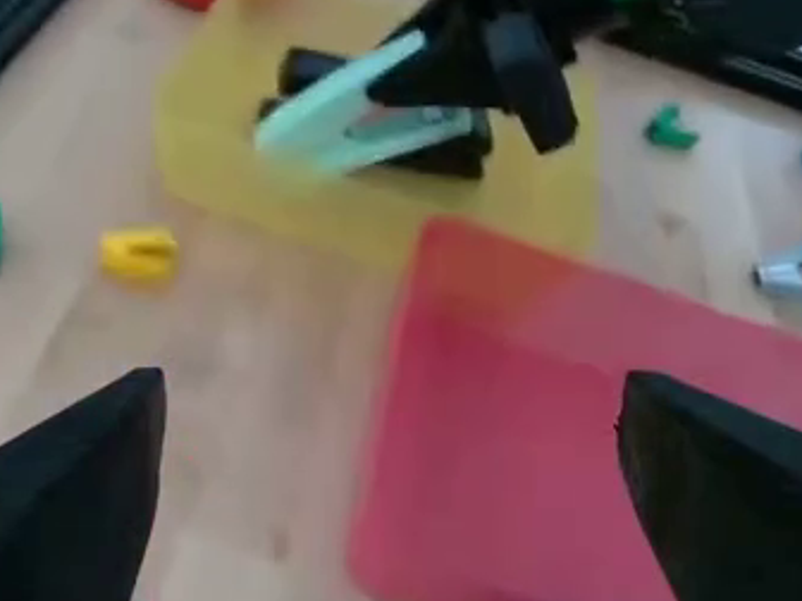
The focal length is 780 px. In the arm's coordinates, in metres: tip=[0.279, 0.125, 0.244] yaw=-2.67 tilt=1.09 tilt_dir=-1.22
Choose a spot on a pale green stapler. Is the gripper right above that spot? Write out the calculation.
Pale green stapler: at (344, 103)
Going straight down, the gripper lands: below the picture
Gap right in the picture ≈ 0.039 m
Gap up in the picture ≈ 0.273 m
Picture right, in the arm's axes = (cos(yaw), sin(yaw)) = (cos(-2.67), sin(-2.67)) = (-0.891, -0.454)
Picture up, in the arm's axes = (-sin(yaw), cos(yaw)) = (0.454, -0.891)
Move = gap right × picture right + gap up × picture up = 0.039 × (-0.891, -0.454) + 0.273 × (0.454, -0.891) = (0.089, -0.261) m
Goal = tip + move = (0.279, 0.125) + (0.089, -0.261) = (0.368, -0.136) m
Distance to move = √(0.089² + (-0.261)²) = 0.276 m
Lined up (within 0.02 m)? 0.276 ≥ 0.02, so no
